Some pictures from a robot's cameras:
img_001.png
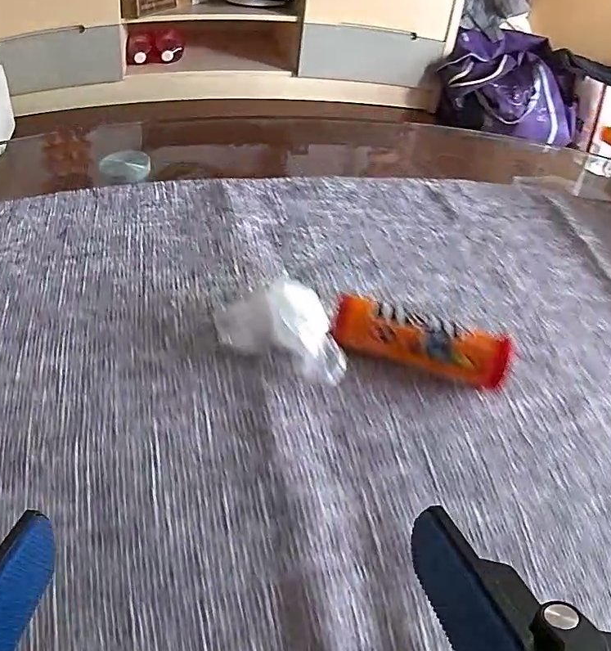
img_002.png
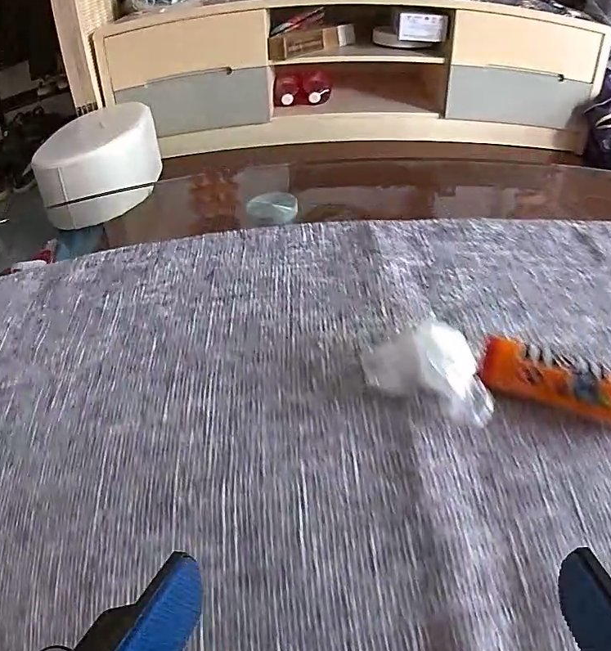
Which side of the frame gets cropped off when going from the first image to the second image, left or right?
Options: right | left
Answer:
right
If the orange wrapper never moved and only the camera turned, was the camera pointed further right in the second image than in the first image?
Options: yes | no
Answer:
no
